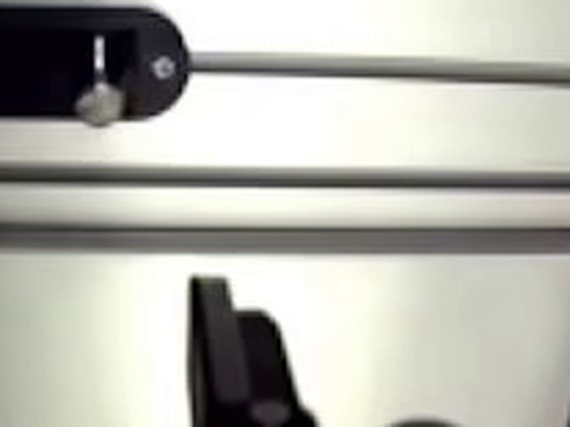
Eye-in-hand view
**Question:** In this picture, how far from the camera is the spot at pixel <447, 351>? (Unit: m)
**Answer:** 0.490m.

**Question:** Give an estimate of the distance between the spot at pixel <161, 97> and the spot at pixel <466, 158>. (Unit: m)
**Answer:** 0.140m.

**Question:** If you stretched a string from the spot at pixel <183, 194> straight to the spot at pixel <342, 136>, how long would it be? (Unit: m)
**Answer:** 0.073m.

